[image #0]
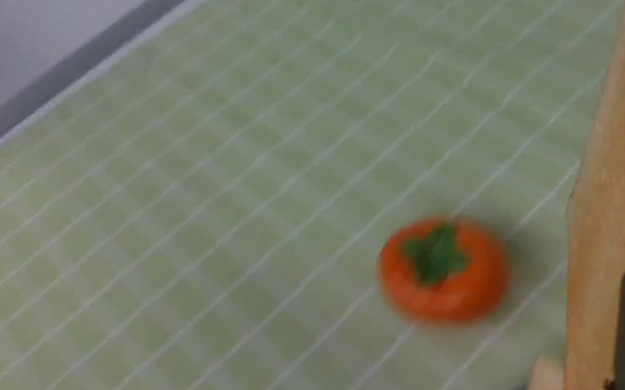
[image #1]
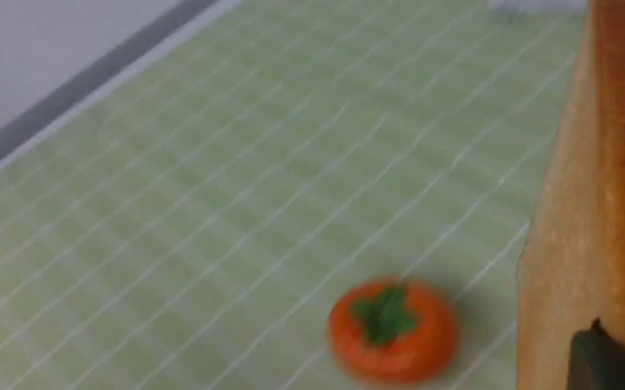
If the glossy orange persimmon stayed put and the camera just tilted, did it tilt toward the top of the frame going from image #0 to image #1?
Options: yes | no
yes
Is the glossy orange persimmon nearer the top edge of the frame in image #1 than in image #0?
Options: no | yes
no
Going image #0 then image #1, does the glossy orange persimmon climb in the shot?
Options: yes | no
no
